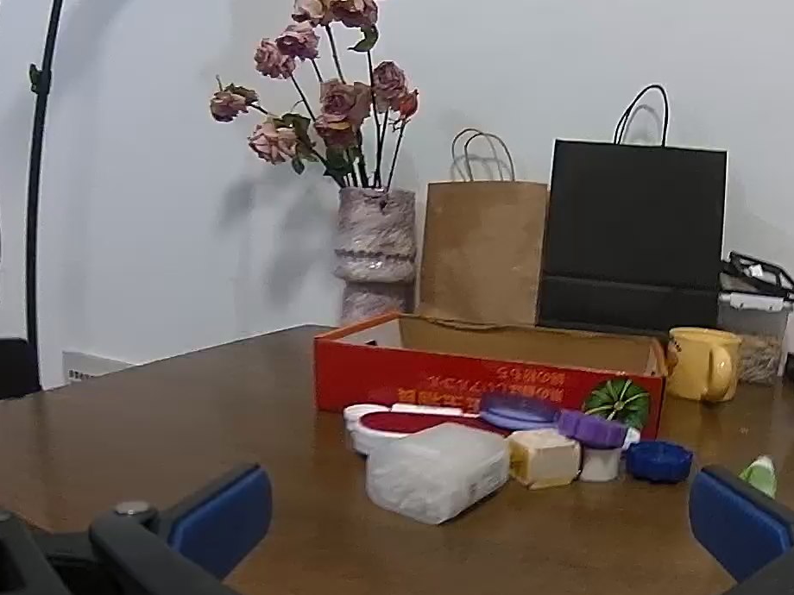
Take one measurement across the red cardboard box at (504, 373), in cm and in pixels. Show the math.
Physical span ≈ 32.4 cm
Edges: (314, 358), (664, 386)
Apparent span = √((664 - 314)² + (386 - 358)²) = 351 px
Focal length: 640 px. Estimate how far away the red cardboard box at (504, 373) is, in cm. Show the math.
Depth = focal length × physical span / apparent span = 640 × 32.4 / 351 = 59.1 cm
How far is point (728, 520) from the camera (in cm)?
11.1
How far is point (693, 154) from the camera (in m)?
0.840
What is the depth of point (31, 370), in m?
0.162
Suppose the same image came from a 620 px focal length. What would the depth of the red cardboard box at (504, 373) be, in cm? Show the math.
Depth = focal length × physical span / apparent span = 620 × 32.4 / 351 = 57.2 cm
